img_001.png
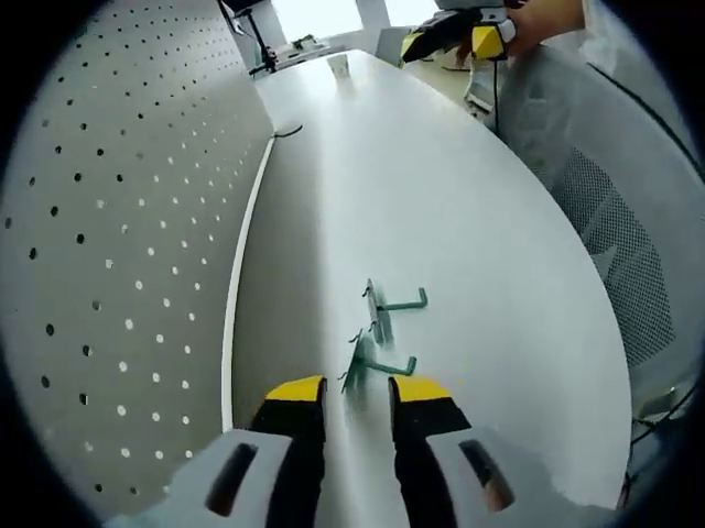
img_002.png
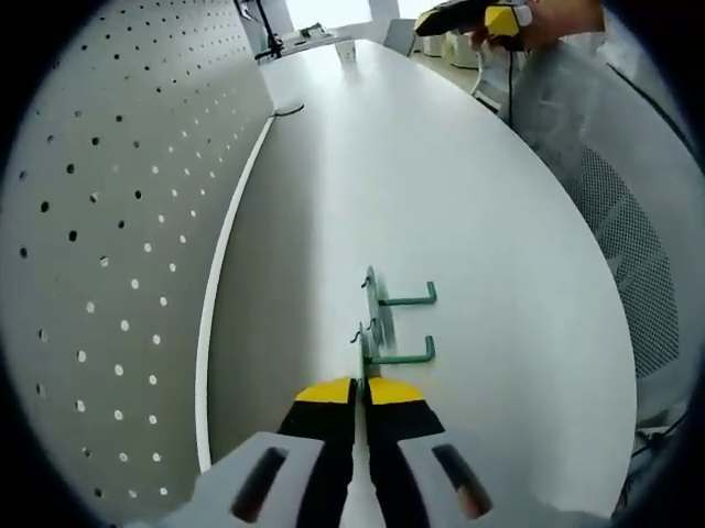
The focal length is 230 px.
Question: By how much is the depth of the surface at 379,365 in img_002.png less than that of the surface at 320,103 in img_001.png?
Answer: 314mm

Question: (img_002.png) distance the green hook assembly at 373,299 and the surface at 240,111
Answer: 287mm

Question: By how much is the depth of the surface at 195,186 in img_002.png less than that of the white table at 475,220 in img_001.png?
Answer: 38mm

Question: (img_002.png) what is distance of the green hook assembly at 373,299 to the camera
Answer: 139mm

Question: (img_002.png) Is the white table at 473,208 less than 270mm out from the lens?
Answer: yes

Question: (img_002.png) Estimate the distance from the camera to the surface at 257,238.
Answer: 189mm

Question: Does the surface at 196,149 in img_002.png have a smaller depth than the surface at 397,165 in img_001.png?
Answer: yes

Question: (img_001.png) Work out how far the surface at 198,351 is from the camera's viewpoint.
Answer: 138mm

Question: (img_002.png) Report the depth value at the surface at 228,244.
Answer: 193mm

